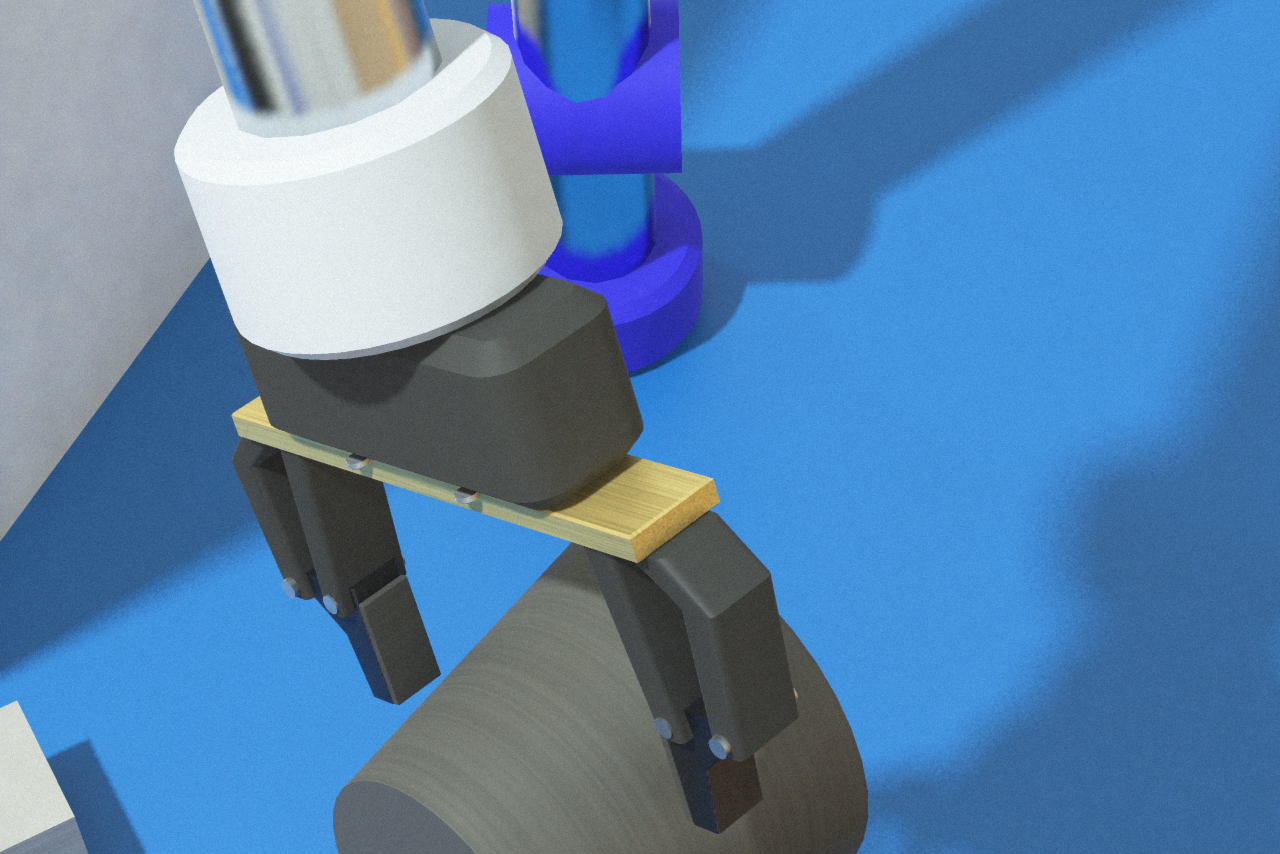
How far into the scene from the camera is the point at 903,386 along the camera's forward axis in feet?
3.33

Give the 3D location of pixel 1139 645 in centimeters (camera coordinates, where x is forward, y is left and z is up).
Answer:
(96.1, -15.1, -6.6)

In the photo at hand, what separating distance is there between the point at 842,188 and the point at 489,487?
1.615 ft

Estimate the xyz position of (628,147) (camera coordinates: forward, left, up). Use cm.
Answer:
(93.5, 0.3, 8.2)

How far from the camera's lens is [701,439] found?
100.7cm

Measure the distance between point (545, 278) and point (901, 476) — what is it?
1.385 ft

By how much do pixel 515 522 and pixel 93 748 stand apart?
1.266ft

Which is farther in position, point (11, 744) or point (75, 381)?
point (75, 381)

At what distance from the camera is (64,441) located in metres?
1.01

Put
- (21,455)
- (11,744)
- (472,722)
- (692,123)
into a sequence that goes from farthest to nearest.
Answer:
1. (692,123)
2. (21,455)
3. (11,744)
4. (472,722)

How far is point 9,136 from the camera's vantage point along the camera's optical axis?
2.957 ft

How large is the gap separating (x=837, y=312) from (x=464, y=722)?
1.385 feet

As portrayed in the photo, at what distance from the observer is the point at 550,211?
23.33 inches

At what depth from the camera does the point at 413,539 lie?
3.243 ft

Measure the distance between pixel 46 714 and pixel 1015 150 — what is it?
371 mm

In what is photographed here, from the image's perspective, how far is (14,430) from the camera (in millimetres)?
972

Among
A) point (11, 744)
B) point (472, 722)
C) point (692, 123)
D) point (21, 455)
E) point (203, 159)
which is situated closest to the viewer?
point (203, 159)

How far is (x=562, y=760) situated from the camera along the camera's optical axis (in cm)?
62.6

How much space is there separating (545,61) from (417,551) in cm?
16.5

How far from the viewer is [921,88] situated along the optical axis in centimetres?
108.6

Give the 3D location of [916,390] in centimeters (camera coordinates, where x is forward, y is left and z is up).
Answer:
(101.5, -8.8, 1.2)

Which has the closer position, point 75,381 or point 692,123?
point 75,381
